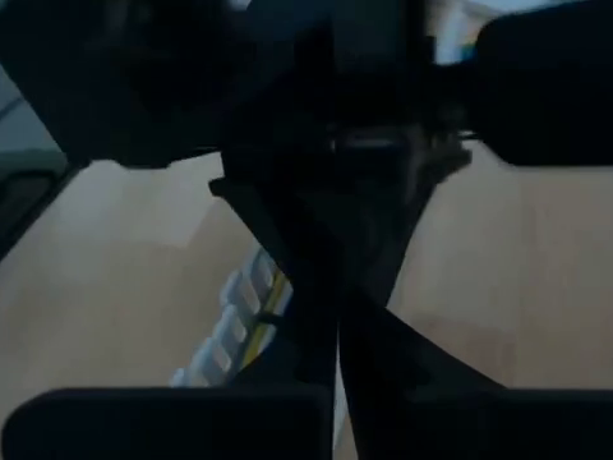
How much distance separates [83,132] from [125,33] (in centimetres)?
2.9

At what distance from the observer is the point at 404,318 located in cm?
19.4

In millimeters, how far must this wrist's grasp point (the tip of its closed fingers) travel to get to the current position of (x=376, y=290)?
38

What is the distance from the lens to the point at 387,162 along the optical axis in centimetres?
11.4

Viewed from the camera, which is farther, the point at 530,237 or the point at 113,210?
the point at 113,210

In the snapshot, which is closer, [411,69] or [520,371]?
[411,69]

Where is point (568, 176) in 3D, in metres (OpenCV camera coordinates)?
(0.150, -0.030, 0.239)

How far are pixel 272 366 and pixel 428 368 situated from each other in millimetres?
24

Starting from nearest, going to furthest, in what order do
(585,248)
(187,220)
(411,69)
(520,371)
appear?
(411,69)
(520,371)
(585,248)
(187,220)

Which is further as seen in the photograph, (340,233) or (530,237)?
(530,237)

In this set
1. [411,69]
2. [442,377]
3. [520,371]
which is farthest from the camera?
[520,371]

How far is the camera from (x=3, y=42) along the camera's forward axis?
3.29 inches

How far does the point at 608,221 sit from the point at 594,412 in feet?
0.732

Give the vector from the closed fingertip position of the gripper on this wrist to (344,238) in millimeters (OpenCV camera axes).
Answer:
(4, -17, 26)

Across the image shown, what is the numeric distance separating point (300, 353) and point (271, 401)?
3.4cm

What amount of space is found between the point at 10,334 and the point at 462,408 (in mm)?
254

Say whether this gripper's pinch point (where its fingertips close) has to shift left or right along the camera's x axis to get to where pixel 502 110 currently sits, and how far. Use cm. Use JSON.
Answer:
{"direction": "right", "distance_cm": 2.8}

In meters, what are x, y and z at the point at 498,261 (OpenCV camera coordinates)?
(0.096, 0.016, 0.208)

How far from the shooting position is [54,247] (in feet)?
0.846

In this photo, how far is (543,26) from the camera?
7.0cm

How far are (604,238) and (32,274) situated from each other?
31.8 cm

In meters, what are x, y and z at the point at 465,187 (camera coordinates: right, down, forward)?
(0.093, -0.025, 0.244)

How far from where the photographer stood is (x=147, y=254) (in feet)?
0.798

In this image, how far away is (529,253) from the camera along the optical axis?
0.684 feet

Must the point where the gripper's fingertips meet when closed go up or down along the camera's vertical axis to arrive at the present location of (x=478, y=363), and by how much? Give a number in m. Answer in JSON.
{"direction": "down", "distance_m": 0.037}

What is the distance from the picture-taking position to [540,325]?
18.3 centimetres

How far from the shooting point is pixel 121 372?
0.196 metres
